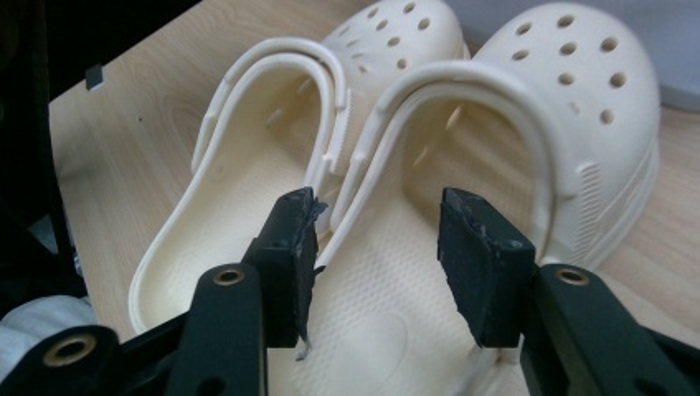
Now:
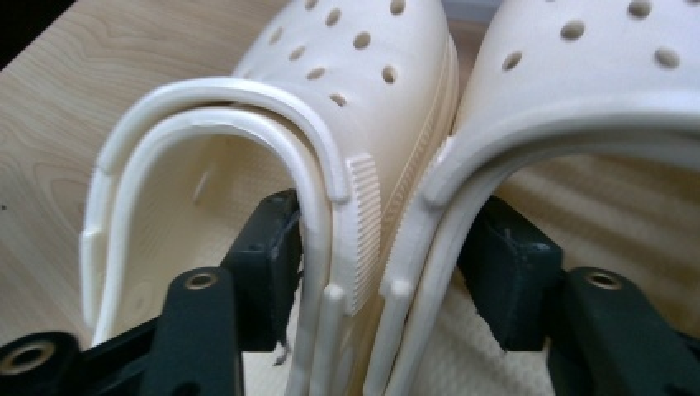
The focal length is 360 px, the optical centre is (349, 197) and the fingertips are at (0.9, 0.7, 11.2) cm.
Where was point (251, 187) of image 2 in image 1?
[304, 132]
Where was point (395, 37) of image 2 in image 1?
[415, 42]
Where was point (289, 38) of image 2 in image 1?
[351, 34]
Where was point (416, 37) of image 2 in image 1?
[430, 44]
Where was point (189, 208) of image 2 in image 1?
[261, 128]
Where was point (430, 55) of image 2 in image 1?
[436, 55]
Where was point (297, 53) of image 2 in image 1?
[352, 43]
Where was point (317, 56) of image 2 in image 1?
[363, 46]
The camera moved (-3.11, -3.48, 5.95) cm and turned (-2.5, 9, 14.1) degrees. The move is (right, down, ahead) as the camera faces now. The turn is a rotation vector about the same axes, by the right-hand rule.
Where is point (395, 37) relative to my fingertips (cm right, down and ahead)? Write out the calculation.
Same point in image 1: (415, 42)
Lens distortion: small
Without the rotation = (415, 42) rotated by (2.5, -9, -14.1) degrees = (317, 20)
Shift in x = 317 - 395 = -78 px
Pixels from centre = 317 - 349 = -32 px
Depth = (focal length * move right - pixels from centre * move ahead) / shift = (360 * (-3.11) - (-32) * 5.95) / (-78) = (-1119.6 - (-190.4)) / (-78) = -929.2 / (-78) = 11.9 cm
Right of the camera = (x - centre x) * depth / focal length = (395 - 349) * 11.9 / 360 = 1.5 cm
Down from the camera = (y - centre y) * depth / focal length = (37 - 197) * 11.9 / 360 = -5.3 cm
From the fingertips = (right, down, depth) - fingertips = (1.5, -5.3, 11.9) - (0.9, 0.7, 11.2) = (0.6, -6.0, 0.7) cm
Between the fingers? no
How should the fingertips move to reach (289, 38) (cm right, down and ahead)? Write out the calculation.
Same point in image 1: (351, 34)
Lens distortion: small
Without the rotation = (351, 34) rotated by (2.5, -9, -14.1) degrees = (250, 23)
Shift in x = 250 - 289 = -39 px
Pixels from centre = 250 - 349 = -99 px
Depth = (focal length * move right - pixels from centre * move ahead) / shift = (360 * (-3.11) - (-99) * 5.95) / (-39) = (-1119.6 - (-589.05)) / (-39) = -530.55 / (-39) = 13.6 cm
Right of the camera = (x - centre x) * depth / focal length = (289 - 349) * 13.6 / 360 = -2.3 cm
Down from the camera = (y - centre y) * depth / focal length = (38 - 197) * 13.6 / 360 = -6.0 cm
From the fingertips = (right, down, depth) - fingertips = (-2.3, -6.0, 13.6) - (0.9, 0.7, 11.2) = (-3.2, -6.7, 2.4) cm
Between the fingers? no
